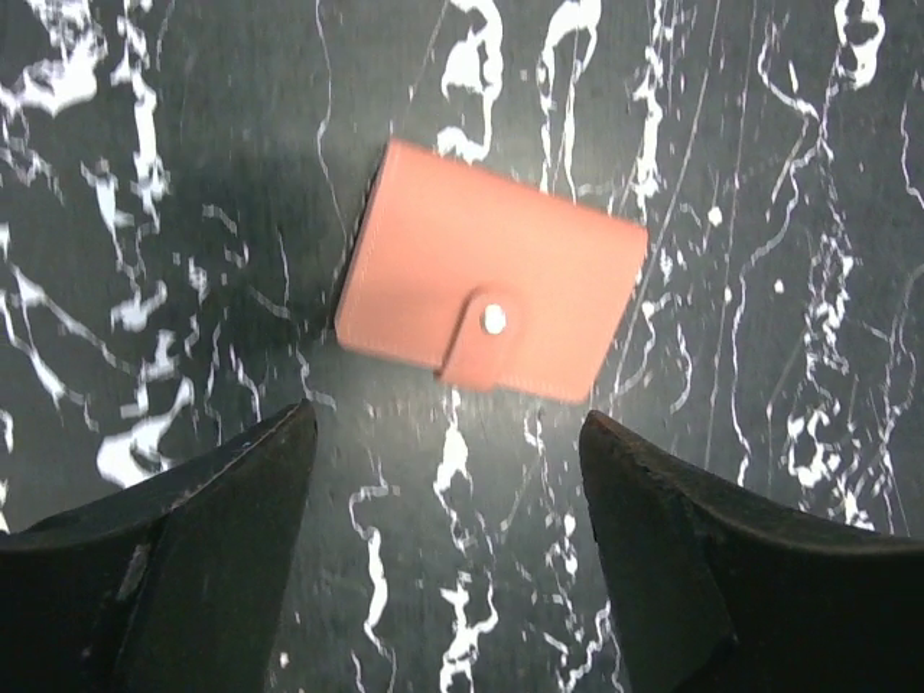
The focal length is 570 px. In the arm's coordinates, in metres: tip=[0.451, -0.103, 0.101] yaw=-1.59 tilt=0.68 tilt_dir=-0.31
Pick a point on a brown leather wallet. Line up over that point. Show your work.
Brown leather wallet: pixel (488, 282)
Where the gripper would land: (409, 365)
Error right in the image ≈ 0.029 m
Error up in the image ≈ 0.031 m
Image right, in the arm's axes = (cos(yaw), sin(yaw)) = (cos(-1.59), sin(-1.59)) = (-0.019, -1.000)
Image up, in the arm's axes = (-sin(yaw), cos(yaw)) = (1.000, -0.019)
Move = error right · image right + error up · image up = 0.029 · (-0.019, -1.000) + 0.031 · (1.000, -0.019) = (0.030, -0.030) m
Goal = tip + move = (0.451, -0.103) + (0.030, -0.030) = (0.481, -0.133) m
Distance to move = √(0.030² + (-0.030)²) = 0.042 m
Lined up to begin with (within 0.02 m)? 0.042 ≥ 0.02, so no
